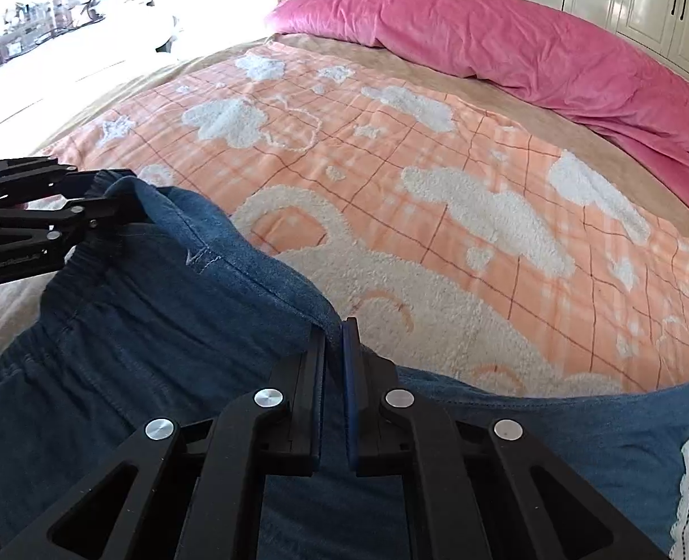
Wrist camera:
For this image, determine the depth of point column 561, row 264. 25.5 cm
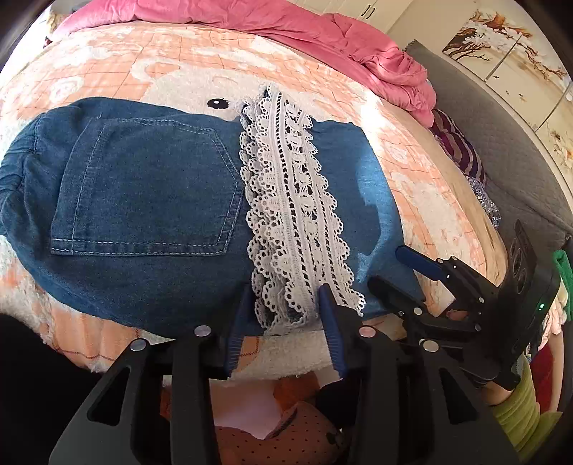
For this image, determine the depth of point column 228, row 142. 15.2 cm
